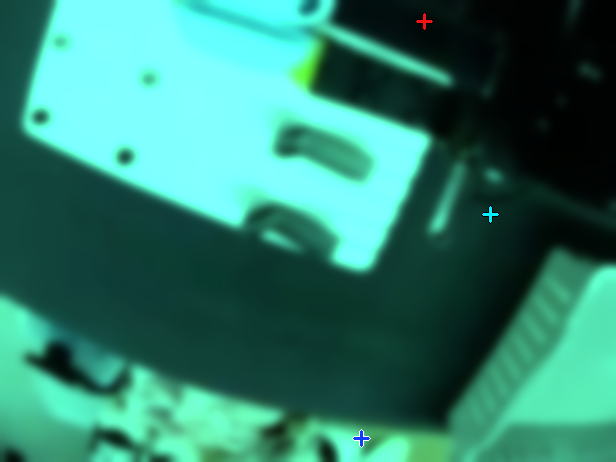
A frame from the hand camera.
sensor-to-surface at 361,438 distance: 72.2 centimeters
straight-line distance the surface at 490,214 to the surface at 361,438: 55.1 centimeters
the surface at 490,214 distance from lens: 33.4 centimeters
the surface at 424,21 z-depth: 27.4 centimeters
